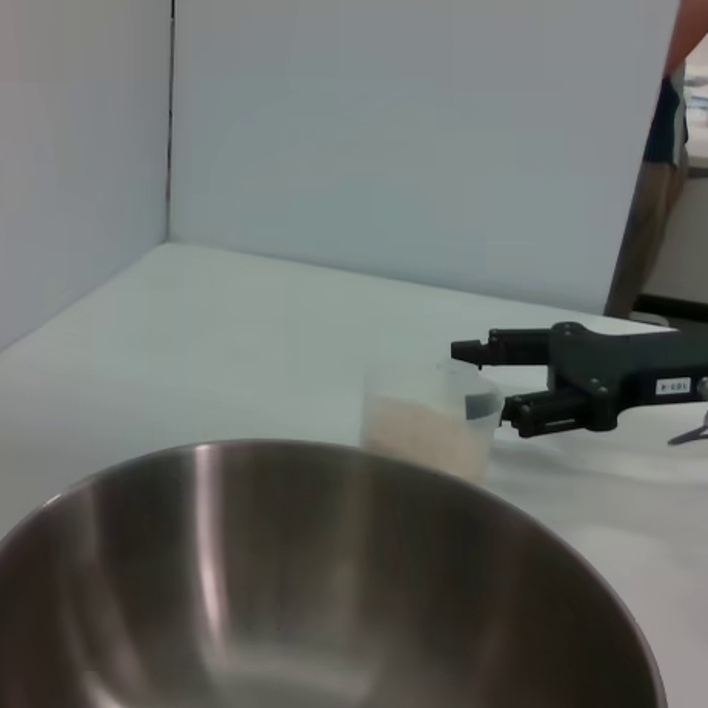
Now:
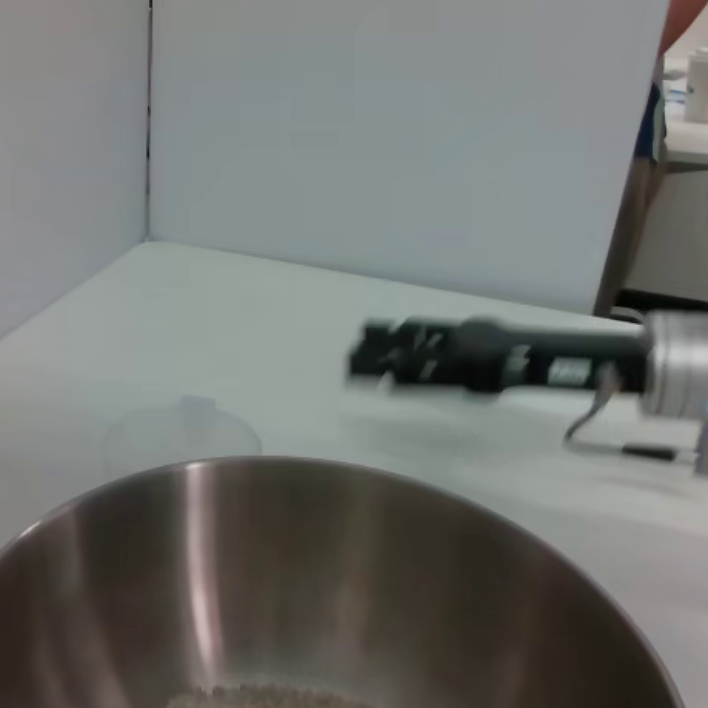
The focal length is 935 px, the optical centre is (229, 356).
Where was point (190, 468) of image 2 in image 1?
[199, 450]
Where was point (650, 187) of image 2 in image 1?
[670, 193]
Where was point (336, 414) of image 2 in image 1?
[344, 408]
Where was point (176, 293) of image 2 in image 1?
[194, 292]
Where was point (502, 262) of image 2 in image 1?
[511, 264]
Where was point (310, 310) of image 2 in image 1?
[322, 309]
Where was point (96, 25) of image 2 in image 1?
[119, 36]
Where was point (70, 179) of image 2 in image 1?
[93, 183]
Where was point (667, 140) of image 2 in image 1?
[688, 146]
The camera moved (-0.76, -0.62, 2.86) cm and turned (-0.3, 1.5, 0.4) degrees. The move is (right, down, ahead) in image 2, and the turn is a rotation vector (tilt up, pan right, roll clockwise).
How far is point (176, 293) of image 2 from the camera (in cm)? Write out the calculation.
In image 1: (194, 292)
Lens distortion: small
Corrected for the turn = (194, 292) rotated by (0.3, -1.5, -0.4) degrees = (169, 287)
Disparity in x = 169 - 176 = -7 px, too small to triangulate
Depth ≈ 75.8 cm
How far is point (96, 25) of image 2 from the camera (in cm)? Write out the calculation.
In image 1: (119, 36)
Lens distortion: small
Corrected for the turn = (119, 36) rotated by (0.3, -1.5, -0.4) degrees = (92, 30)
Disparity in y = 30 - 25 = 5 px, too small to triangulate
Depth ≈ 69.9 cm
